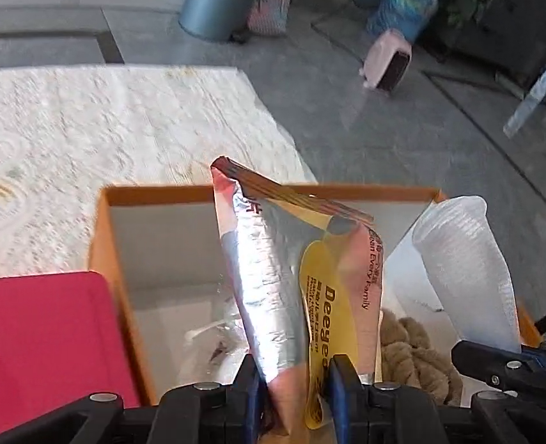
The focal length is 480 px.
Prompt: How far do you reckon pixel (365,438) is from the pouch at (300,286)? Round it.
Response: 2 inches.

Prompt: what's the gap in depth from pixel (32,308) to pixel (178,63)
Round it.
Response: 51 inches.

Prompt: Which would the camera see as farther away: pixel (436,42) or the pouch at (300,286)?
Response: Pixel (436,42).

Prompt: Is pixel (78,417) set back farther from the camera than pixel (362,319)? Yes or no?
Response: No.

